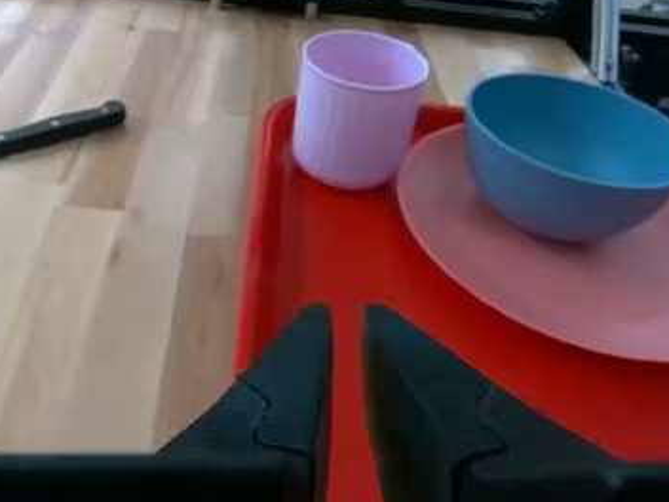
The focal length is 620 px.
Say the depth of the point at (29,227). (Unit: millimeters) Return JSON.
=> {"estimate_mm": 381}
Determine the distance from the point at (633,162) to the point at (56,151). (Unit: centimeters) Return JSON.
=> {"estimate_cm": 42.5}
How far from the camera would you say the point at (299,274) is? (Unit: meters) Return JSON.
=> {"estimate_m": 0.385}
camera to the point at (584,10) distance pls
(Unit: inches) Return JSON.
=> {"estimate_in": 28.1}
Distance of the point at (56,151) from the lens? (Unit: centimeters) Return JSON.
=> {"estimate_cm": 44.4}
